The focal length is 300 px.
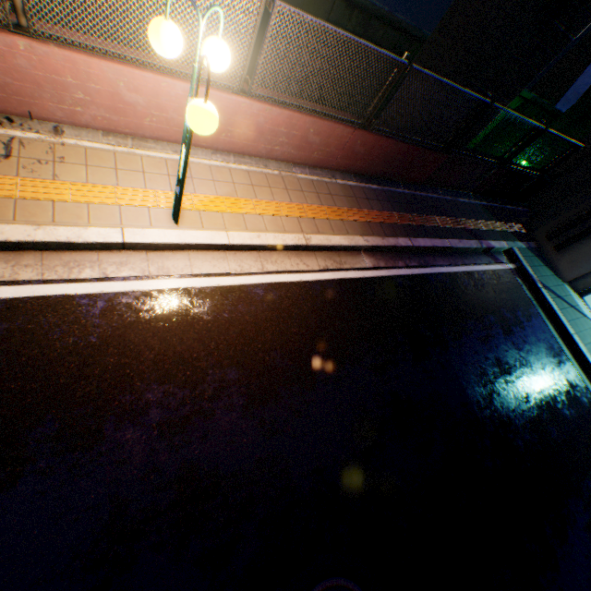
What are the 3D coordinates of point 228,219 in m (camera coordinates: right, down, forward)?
(-1.05, -1.19, 4.63)

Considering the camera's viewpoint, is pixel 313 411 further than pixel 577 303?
No

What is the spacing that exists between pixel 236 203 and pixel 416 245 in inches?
159

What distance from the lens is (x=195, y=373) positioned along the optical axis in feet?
11.6

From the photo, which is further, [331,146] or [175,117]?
[331,146]

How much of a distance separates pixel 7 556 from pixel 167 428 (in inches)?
54.2

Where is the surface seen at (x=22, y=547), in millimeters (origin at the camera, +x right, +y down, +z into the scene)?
(-2197, 2026, 2379)

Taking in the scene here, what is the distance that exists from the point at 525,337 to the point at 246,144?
7603 millimetres

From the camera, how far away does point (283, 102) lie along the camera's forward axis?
473 centimetres

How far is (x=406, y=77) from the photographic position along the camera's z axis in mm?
4938

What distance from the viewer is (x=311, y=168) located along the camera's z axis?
6188 mm

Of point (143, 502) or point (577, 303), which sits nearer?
point (143, 502)

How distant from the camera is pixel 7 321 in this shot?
303 centimetres

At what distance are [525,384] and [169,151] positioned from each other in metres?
8.16

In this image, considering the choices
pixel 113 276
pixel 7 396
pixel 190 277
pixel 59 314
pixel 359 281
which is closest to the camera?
pixel 7 396

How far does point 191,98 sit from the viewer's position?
2932 mm

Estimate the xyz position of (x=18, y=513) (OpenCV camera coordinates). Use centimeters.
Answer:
(-230, 181, 245)

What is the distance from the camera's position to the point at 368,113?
539cm

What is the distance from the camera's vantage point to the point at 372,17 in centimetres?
1591

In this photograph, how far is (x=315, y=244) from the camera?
5195 mm

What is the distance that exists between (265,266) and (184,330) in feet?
5.40

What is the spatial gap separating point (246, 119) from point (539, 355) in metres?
8.12

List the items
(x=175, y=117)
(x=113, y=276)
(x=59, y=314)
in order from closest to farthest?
(x=59, y=314), (x=113, y=276), (x=175, y=117)
